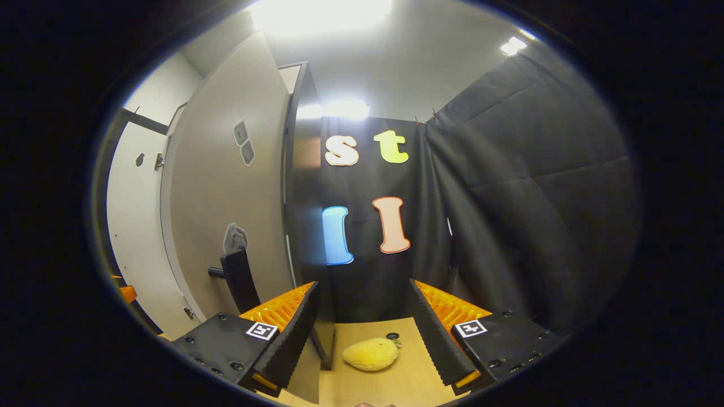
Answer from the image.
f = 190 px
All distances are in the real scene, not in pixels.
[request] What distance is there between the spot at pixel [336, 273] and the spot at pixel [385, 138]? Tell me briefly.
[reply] Looks like 92.9 centimetres.
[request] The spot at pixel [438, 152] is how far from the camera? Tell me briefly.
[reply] Close to 96.4 centimetres.
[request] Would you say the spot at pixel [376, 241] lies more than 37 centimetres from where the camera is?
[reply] Yes
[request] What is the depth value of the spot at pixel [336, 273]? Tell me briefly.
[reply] Roughly 76.7 centimetres.
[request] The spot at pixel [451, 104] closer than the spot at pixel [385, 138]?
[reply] Yes
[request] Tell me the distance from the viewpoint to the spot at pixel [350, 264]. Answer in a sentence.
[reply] I'd estimate 79.1 centimetres.
